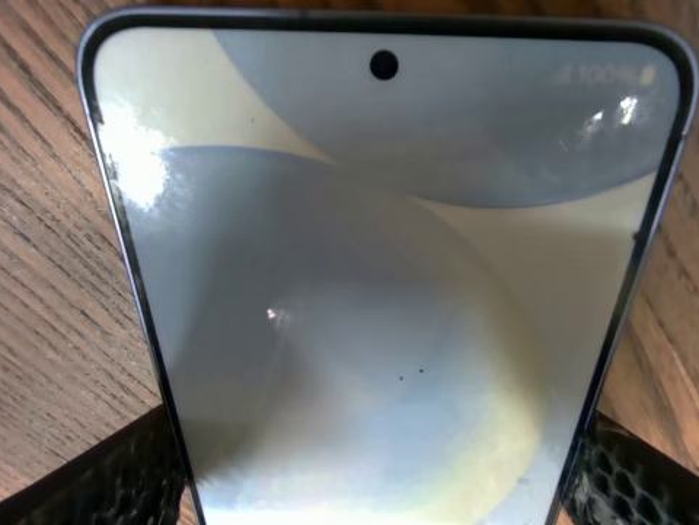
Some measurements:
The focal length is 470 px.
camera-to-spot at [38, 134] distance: 7 centimetres.
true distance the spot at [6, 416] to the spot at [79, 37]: 8 centimetres.
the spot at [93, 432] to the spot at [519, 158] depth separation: 4 centimetres.
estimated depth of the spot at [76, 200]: 8 centimetres.
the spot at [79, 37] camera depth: 7 centimetres.
